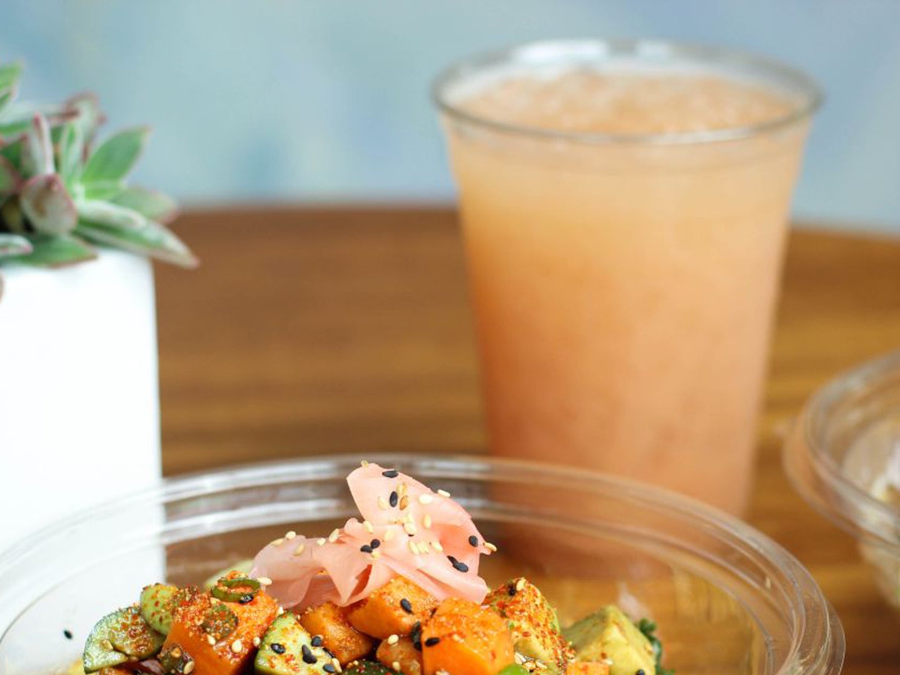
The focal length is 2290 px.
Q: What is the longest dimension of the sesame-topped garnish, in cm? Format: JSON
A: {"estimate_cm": 4.6}
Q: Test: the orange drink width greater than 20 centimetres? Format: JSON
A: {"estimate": false}
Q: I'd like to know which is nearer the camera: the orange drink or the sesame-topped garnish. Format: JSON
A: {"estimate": "sesame-topped garnish"}
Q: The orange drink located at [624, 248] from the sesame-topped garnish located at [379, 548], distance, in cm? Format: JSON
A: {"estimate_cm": 15.4}
